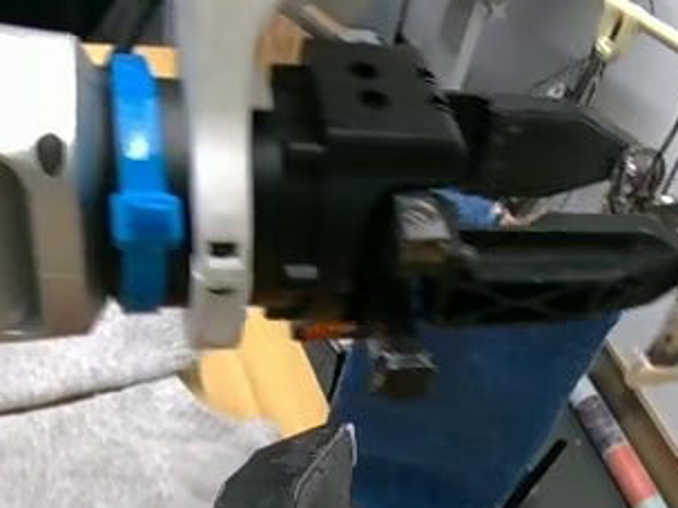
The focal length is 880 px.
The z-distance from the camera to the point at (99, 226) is 17.3 cm.
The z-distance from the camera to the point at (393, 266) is 17.6 cm.
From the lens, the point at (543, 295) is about 18.2 cm away.
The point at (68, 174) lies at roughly 16.0 cm from the camera.
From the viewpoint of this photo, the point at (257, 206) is 17.4 cm away.
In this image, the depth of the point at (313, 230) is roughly 17.9 cm.
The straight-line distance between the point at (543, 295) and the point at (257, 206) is 6.2 cm.
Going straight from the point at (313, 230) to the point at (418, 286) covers 2.4 cm.
